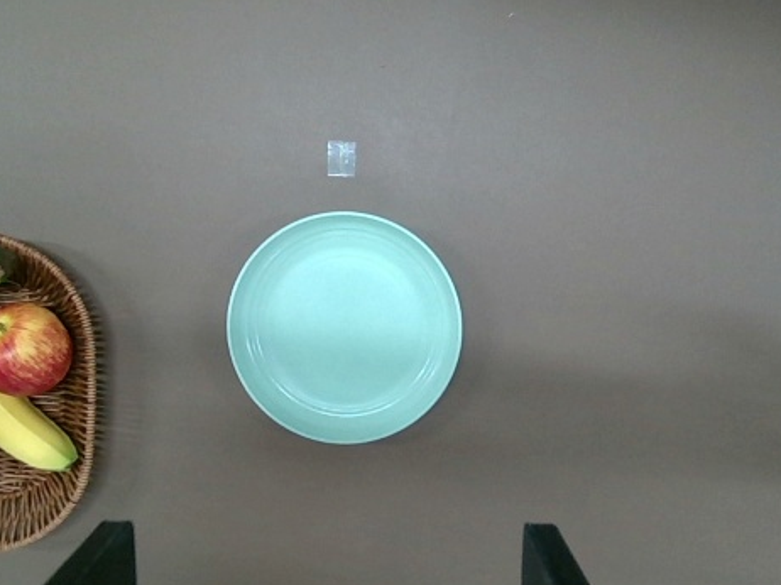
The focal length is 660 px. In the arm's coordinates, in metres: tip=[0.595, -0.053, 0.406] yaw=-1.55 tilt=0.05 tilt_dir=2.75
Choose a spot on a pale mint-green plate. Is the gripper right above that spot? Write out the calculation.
Pale mint-green plate: at (345, 306)
Where the gripper would land: (369, 301)
Gap right in the image: about -0.020 m
Gap up in the image: about -0.005 m
Image right, in the arm's axes = (cos(yaw), sin(yaw)) = (cos(-1.55), sin(-1.55)) = (0.021, -1.000)
Image up, in the arm's axes = (-sin(yaw), cos(yaw)) = (1.000, 0.021)
Move = gap right * image right + gap up * image up = -0.020 * (0.021, -1.000) + (-0.005) * (1.000, 0.021) = (-0.005, 0.020) m
Goal = tip + move = (0.595, -0.053) + (-0.005, 0.020) = (0.590, -0.033) m
Distance to move = sqrt((-0.005)^2 + 0.020^2) = 0.021 m
Lined up (within 0.02 m)? 0.021 >= 0.02, so no
